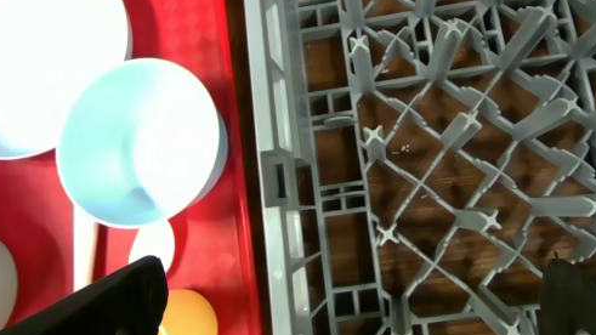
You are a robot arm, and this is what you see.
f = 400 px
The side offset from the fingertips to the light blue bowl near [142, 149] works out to seventeen centimetres to the left.
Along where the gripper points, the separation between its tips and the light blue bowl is twenty-one centimetres.
